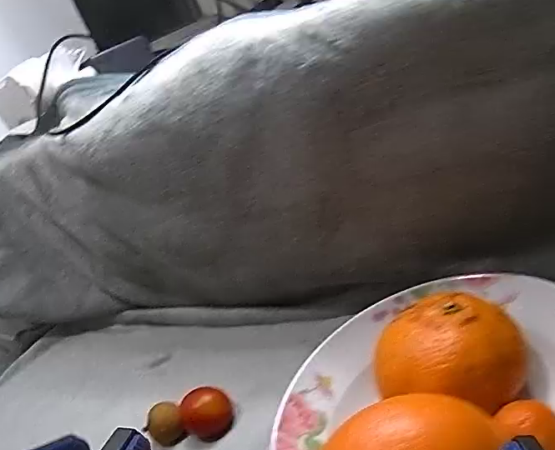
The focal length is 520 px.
Is pixel [456, 223] less than 0.4 m out from the lens?
[1] No
[2] Yes
2

Please tell me the depth of pixel [114, 217] as seen from the camera.
[1] 0.219 m
[2] 0.385 m
2

At what distance from the camera does pixel [514, 63] appear?
[1] 0.115 m
[2] 0.221 m
2

